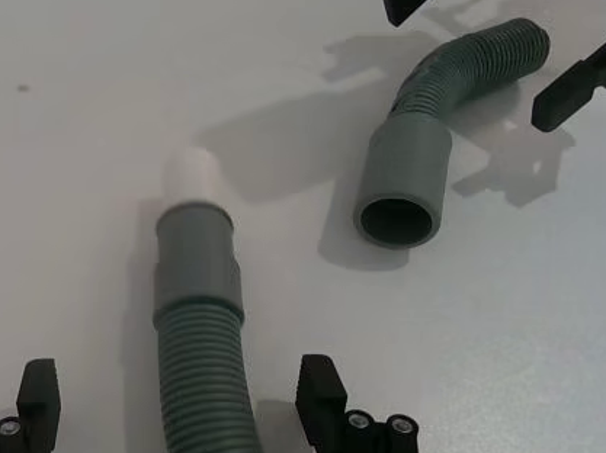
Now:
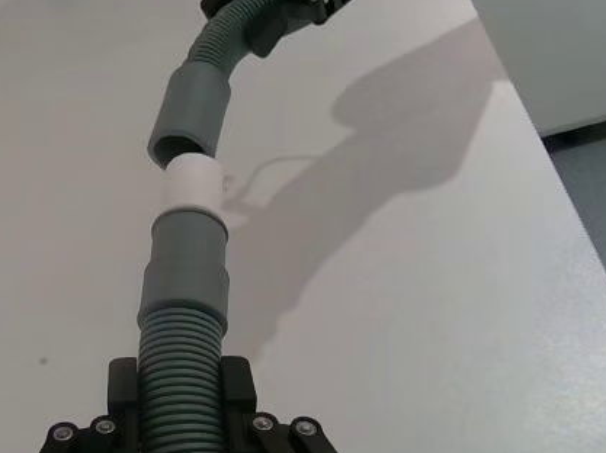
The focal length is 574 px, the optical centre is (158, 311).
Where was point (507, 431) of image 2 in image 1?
out of view
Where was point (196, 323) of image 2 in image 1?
moved
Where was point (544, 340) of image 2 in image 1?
out of view
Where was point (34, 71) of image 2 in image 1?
out of view
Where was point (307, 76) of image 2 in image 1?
out of view
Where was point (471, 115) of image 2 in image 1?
out of view
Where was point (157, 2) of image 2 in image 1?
out of view
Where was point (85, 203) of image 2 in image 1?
out of view
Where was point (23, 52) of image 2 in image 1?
out of view
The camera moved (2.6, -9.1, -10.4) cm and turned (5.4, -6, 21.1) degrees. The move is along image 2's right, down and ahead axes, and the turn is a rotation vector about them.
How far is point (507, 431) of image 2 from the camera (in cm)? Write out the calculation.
Match in image 1: out of view, so can't triangulate
Depth ≈ 25.6 cm
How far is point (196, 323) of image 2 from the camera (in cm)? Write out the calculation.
Match in image 1: it moved, so can't triangulate
Depth ≈ 15.8 cm
